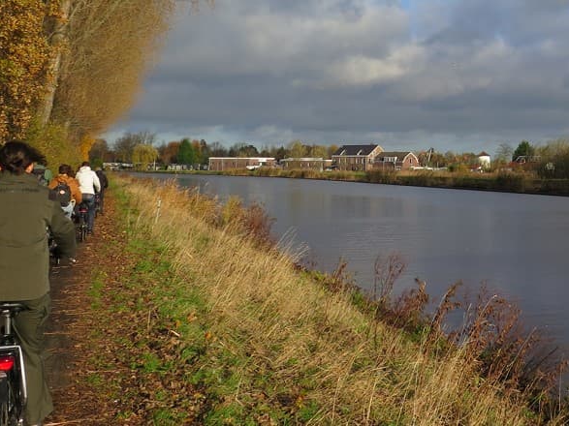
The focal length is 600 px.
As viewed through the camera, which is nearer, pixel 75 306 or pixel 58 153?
pixel 75 306

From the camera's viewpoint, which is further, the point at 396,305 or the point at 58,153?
the point at 58,153

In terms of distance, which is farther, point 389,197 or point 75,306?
point 389,197

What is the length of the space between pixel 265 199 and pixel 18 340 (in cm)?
3723

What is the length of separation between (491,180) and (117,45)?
2206 inches

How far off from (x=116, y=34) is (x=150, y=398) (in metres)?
21.0

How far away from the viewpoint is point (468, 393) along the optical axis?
6744 mm

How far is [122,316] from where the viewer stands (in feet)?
23.0

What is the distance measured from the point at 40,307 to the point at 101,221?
15.0 m

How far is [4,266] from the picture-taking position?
3.40m

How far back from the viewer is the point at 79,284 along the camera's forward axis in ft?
28.5

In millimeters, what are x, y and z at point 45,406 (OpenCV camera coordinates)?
(-1481, 1197, 3727)

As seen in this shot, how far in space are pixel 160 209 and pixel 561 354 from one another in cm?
1294

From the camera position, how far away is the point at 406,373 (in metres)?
6.93

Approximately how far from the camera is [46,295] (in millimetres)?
3611

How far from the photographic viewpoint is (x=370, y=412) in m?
5.18

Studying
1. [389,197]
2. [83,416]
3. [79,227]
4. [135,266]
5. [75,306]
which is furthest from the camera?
[389,197]

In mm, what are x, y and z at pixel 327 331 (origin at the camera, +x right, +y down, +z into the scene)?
(607, 1689, 8508)

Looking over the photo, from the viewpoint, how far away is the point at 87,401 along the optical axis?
180 inches

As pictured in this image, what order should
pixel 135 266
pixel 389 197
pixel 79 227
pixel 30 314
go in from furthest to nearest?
pixel 389 197 → pixel 79 227 → pixel 135 266 → pixel 30 314

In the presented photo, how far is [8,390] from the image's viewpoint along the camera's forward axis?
3.34 meters

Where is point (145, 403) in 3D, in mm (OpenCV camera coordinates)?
(-1054, 1449, 4571)

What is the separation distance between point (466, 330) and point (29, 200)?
7.74 meters
